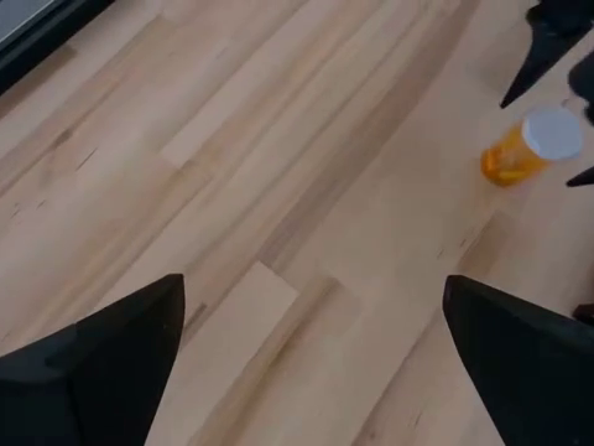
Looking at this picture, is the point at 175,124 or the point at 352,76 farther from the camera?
the point at 352,76

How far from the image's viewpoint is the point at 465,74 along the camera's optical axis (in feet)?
1.280

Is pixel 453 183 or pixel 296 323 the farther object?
pixel 453 183

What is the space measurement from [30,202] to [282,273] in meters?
0.204

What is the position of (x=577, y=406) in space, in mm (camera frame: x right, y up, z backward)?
(46, -30, -67)

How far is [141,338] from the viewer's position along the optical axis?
0.257 feet

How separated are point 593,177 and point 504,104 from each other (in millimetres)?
82

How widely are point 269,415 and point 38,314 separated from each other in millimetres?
182

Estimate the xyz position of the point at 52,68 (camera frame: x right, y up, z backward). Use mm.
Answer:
(-210, 132, -336)

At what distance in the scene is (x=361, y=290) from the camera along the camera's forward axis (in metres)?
0.318

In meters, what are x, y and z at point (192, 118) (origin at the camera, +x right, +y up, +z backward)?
(-0.090, 0.089, -0.340)

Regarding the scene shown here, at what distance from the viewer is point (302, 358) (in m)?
0.298

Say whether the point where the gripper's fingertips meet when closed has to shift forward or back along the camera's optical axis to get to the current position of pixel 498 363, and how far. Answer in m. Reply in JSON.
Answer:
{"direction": "back", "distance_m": 0.024}

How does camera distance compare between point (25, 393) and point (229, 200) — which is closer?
point (25, 393)

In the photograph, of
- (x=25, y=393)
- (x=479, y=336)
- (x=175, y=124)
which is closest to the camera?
(x=25, y=393)

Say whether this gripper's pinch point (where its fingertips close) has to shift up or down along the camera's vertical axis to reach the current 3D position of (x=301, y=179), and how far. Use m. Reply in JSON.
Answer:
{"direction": "up", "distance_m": 0.057}

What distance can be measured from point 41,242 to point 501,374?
1.043ft

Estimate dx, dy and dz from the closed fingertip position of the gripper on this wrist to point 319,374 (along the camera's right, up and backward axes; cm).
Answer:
(1.0, -9.2, -18.7)

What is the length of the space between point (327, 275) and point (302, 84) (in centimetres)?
17.4

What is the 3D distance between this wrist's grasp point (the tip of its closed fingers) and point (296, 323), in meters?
0.203

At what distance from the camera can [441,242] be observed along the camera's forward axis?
0.338 metres

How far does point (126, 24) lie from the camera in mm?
357

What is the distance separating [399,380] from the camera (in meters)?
0.302

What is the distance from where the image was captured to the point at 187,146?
1.091 ft

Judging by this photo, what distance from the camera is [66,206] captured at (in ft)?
1.003

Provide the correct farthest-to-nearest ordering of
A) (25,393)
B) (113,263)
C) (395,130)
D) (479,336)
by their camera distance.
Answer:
(395,130) → (113,263) → (479,336) → (25,393)

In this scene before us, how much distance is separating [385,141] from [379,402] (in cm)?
21.4
